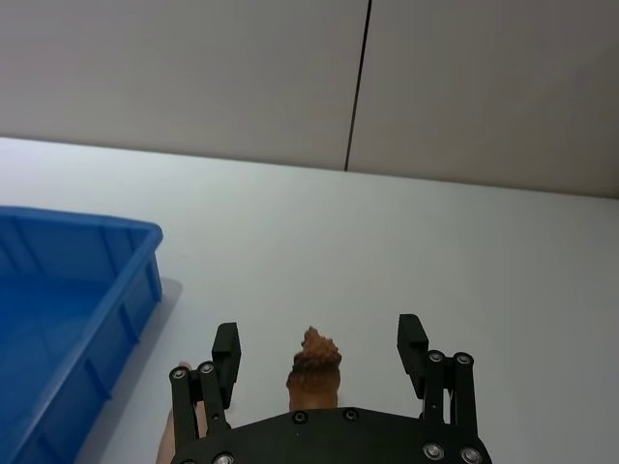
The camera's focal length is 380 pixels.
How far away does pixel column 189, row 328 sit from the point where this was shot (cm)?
33.1 centimetres

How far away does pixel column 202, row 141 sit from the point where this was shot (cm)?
56.7 centimetres

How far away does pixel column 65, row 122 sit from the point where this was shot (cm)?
55.8 centimetres

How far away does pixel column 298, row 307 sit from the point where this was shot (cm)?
36.3 centimetres

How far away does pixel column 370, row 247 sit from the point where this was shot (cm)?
44.3 centimetres

